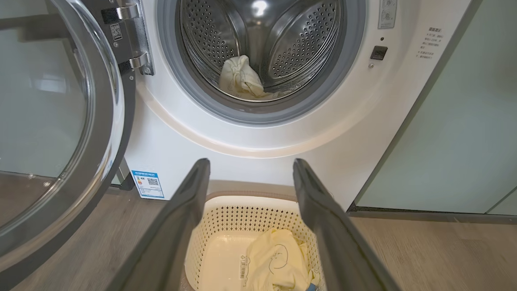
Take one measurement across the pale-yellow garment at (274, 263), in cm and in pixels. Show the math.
Actual size ≈ 13.9 cm
Edges: (248, 263), (307, 263)
Size in the image = 307 - 248 = 59 px
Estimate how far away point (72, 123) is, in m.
0.29
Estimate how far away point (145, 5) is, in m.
0.33
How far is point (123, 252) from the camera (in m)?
0.55
